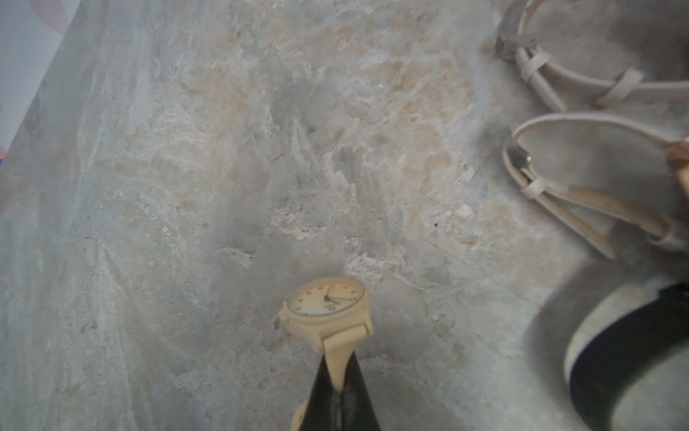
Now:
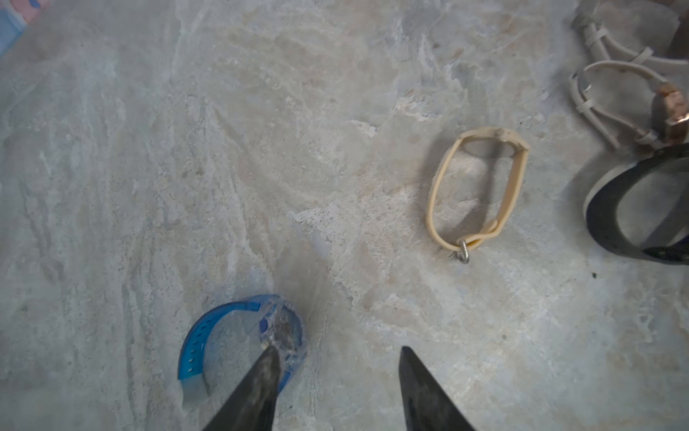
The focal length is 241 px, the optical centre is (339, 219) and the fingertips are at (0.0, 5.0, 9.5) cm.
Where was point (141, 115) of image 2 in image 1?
[53, 265]
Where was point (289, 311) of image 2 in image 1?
out of view
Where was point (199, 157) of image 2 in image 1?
[93, 309]
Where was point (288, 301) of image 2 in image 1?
out of view
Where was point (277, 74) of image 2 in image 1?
[155, 202]
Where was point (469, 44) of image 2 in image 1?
[351, 118]
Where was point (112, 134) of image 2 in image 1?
[34, 288]
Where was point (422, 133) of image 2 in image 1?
[303, 256]
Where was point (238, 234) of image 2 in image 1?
[125, 403]
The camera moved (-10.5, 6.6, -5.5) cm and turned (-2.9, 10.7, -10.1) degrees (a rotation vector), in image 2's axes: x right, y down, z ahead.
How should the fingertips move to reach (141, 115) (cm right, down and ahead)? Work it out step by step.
Match in image 1: (53, 265)
Lens distortion: small
Without the rotation = (53, 265) rotated by (2.9, -10.7, 10.1) degrees = (-91, 194)
Disparity in x = -91 - 141 = -232 px
Pixels from centre = -91 - 339 = -430 px
Depth = (focal length * move right - pixels from centre * move ahead) / disparity = (241 * (-10.5) - (-430) * (-5.5)) / (-232) = (-2530.5 - 2365) / (-232) = -4895.5 / (-232) = 21.1 cm
Right of the camera ~ -17.4 cm
Down from the camera ~ -8.6 cm
From the fingertips = (right, down, depth) - fingertips = (-17.4, -8.6, 21.1) - (0.0, 5.0, 9.5) = (-17.4, -13.6, 11.6) cm
Between the fingers? no
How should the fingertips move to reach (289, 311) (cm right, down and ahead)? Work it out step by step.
Match in image 1: out of view, so can't triangulate
Depth ~ 16.0 cm
Right of the camera ~ -3.3 cm
Down from the camera ~ 5.7 cm
From the fingertips = (right, down, depth) - fingertips = (-3.3, 5.7, 16.0) - (0.0, 5.0, 9.5) = (-3.3, 0.7, 6.5) cm
Between the fingers? no
